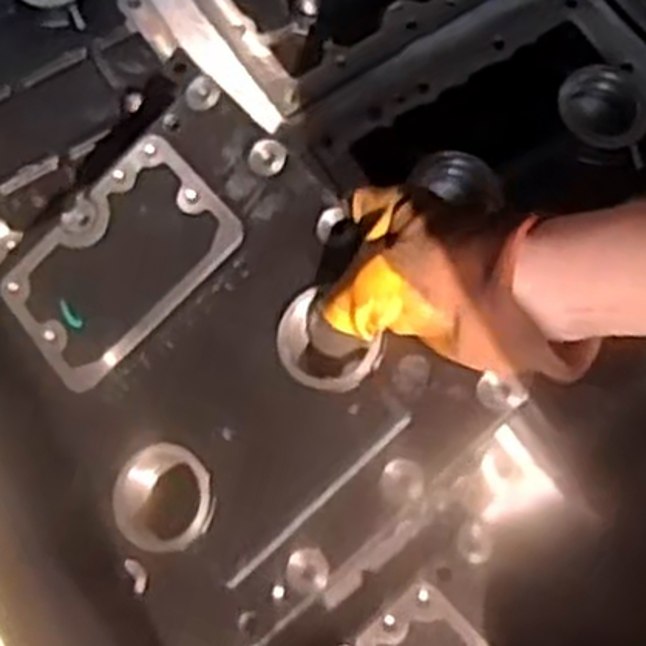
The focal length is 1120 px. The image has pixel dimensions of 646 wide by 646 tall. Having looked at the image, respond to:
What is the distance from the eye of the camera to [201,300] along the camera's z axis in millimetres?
566

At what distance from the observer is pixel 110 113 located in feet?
2.218

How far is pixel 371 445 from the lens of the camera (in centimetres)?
51.3

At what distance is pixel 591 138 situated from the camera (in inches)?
27.10

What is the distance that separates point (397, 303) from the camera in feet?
1.639

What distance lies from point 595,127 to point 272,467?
33.5 centimetres

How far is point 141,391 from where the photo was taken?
563 mm

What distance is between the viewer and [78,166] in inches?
25.85

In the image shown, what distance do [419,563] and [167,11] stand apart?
0.378 metres

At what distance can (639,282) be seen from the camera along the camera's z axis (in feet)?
1.433

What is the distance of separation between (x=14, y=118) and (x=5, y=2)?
0.084m

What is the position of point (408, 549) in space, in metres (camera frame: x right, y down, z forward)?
(0.044, 0.120, 0.609)

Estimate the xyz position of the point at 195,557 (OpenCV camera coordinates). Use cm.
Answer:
(-6.1, 11.1, 53.4)

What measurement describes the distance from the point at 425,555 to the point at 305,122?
0.881 feet

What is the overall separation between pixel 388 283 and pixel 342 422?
0.070 meters

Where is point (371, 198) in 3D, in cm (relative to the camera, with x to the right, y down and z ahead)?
(2.3, -6.0, 53.9)

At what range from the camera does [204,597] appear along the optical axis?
52.9cm
